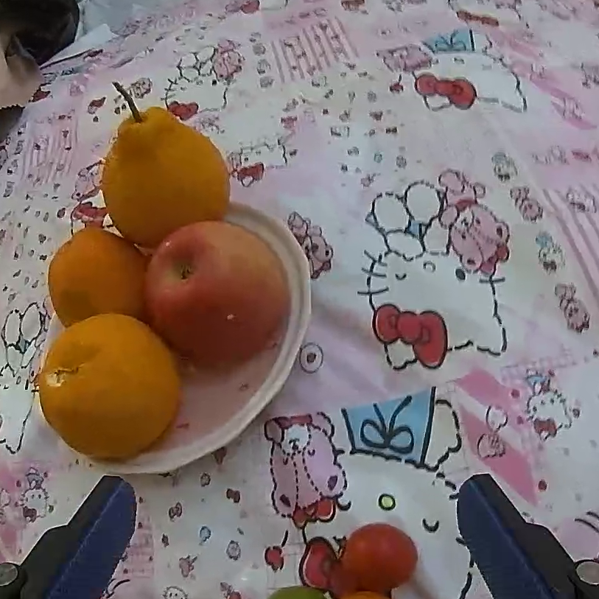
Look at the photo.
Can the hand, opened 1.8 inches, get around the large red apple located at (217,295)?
Nope
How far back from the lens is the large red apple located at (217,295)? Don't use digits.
Nine inches
